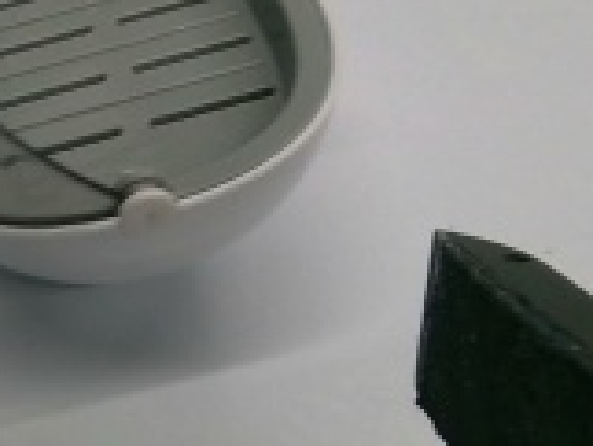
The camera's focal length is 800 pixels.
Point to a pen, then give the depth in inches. I don't see a pen.
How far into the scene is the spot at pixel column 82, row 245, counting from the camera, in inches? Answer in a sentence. That's 5.4 inches.
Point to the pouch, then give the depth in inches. No pouch in view, so I can't say.
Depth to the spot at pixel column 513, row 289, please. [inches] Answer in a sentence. The camera is 3.7 inches from the spot at pixel column 513, row 289.
